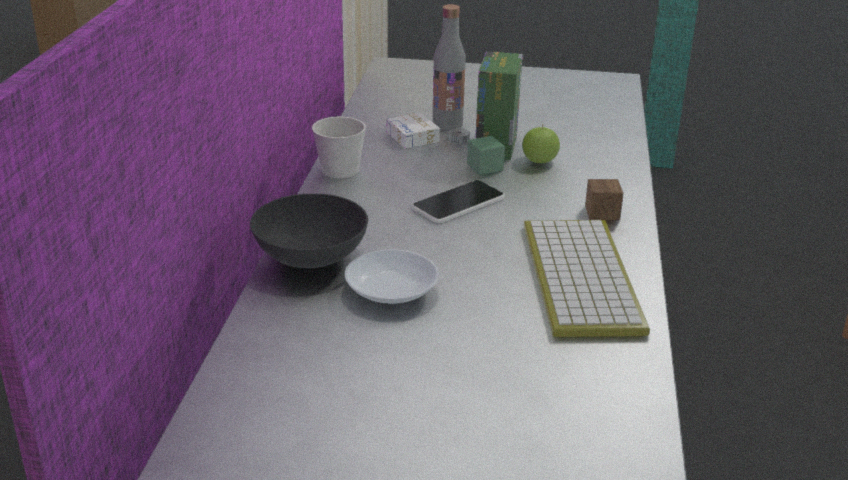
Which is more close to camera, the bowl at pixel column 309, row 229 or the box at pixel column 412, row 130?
The bowl.
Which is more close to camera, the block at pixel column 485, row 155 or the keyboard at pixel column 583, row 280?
The keyboard.
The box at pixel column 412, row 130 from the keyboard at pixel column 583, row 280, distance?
0.55 m.
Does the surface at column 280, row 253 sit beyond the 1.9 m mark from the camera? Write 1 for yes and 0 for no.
0
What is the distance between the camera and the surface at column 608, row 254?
1.49 m.
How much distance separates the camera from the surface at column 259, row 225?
1.51 m.
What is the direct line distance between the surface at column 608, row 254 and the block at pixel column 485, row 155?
0.34 m.
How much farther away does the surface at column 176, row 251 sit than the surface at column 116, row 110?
0.22 m.
